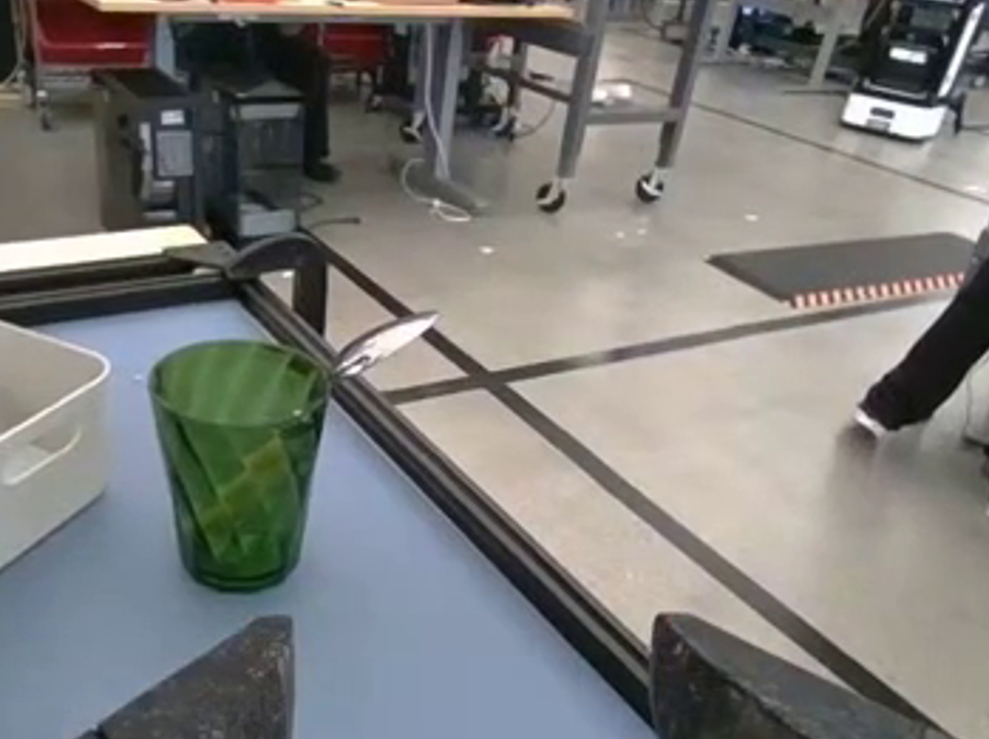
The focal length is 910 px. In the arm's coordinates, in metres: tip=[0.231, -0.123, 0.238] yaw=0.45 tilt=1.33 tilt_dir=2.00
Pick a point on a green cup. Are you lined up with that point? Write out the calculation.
Green cup: at (236, 462)
Where the gripper would land if lowered vertically: below the picture
Gap right in the picture ≈ -0.069 m
Gap up in the picture ≈ 0.281 m
Picture right, in the arm's axes = (cos(yaw), sin(yaw)) = (cos(0.45), sin(0.45)) = (0.900, 0.435)
Picture up, in the arm's axes = (-sin(yaw), cos(yaw)) = (-0.435, 0.900)
Move = gap right × picture right + gap up × picture up = -0.069 × (0.900, 0.435) + 0.281 × (-0.435, 0.900) = (-0.184, 0.223) m
Goal = tip + move = (0.231, -0.123) + (-0.184, 0.223) = (0.047, 0.100) m
Length of the move = √((-0.184)² + 0.223²) = 0.289 m
Lined up (within 0.02 m)? 0.289 ≥ 0.02, so no
